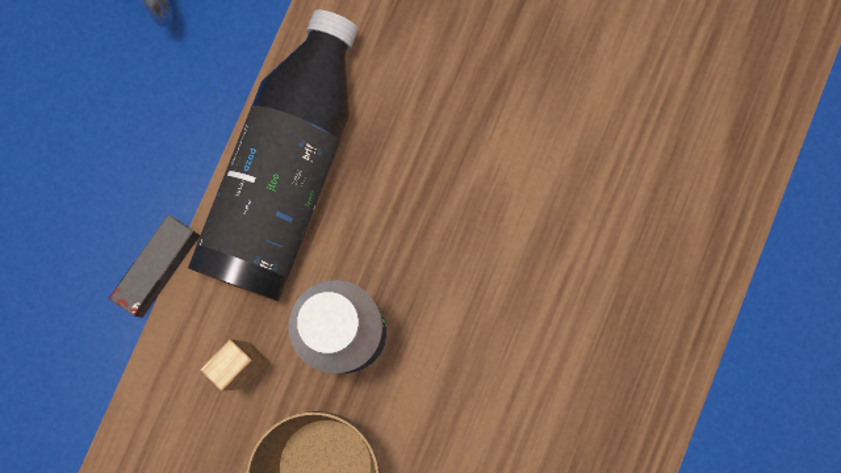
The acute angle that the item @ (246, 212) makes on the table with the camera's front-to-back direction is 19 degrees.
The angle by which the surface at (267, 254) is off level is 35 degrees.
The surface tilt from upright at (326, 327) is 90 degrees.
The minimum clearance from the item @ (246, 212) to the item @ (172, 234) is 0.9 centimeters.
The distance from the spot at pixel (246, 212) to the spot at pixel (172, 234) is 6.3 centimeters.
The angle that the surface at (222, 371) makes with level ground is 0 degrees.
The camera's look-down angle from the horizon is 83 degrees.
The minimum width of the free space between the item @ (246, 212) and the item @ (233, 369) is 3.0 centimeters.
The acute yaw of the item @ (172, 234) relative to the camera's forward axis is 33 degrees.
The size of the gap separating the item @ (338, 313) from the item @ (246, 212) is 1.9 centimeters.
